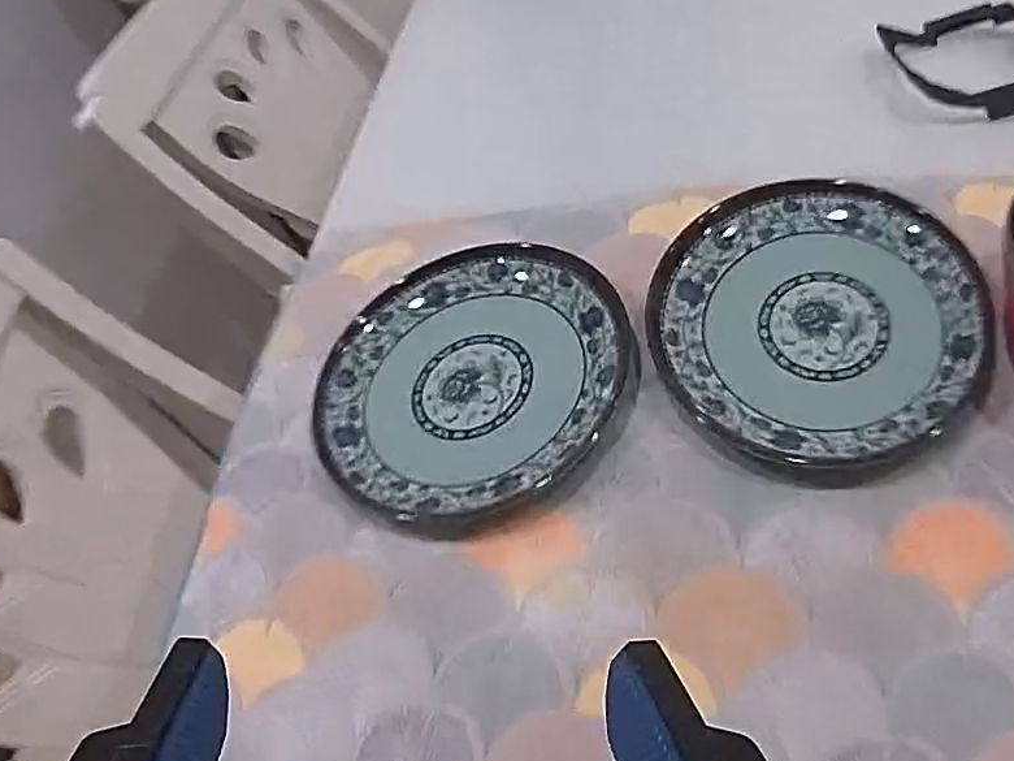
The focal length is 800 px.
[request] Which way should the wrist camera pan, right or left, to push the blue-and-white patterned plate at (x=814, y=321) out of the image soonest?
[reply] left
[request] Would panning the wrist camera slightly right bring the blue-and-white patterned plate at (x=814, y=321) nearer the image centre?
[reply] yes
